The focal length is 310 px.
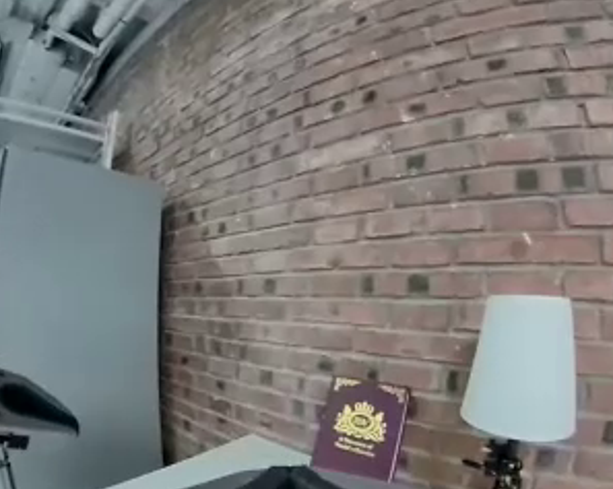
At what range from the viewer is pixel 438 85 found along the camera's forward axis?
0.601 metres

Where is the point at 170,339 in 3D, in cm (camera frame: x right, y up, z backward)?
(-47.9, -31.9, -99.1)

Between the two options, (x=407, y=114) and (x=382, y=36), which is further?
(x=382, y=36)

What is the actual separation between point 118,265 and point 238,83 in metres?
0.672

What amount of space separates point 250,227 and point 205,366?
0.443 meters

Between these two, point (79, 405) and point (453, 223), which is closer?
point (453, 223)

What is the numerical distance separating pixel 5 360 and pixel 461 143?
1.113 m

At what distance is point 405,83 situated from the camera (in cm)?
64.2

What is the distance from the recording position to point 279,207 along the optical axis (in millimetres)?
785

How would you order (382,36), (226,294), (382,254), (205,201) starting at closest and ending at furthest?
1. (382,254)
2. (382,36)
3. (226,294)
4. (205,201)

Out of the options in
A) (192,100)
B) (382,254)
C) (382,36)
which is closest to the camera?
(382,254)

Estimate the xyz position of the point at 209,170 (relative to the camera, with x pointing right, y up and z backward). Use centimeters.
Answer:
(-30.3, 24.3, -97.8)

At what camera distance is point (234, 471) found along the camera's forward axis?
529mm

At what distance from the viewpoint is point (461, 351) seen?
496mm

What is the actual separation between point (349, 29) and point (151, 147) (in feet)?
3.001

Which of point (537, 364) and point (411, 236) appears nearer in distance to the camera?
point (537, 364)

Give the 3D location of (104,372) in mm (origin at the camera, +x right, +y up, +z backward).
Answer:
(-589, -348, -741)

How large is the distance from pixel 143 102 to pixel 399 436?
5.524 ft

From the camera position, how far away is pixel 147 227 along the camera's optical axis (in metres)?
0.940

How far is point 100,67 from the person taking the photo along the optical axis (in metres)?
1.751

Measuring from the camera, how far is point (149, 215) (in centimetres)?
95.1

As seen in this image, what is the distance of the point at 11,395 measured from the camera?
0.717 ft

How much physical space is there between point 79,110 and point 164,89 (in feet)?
4.475
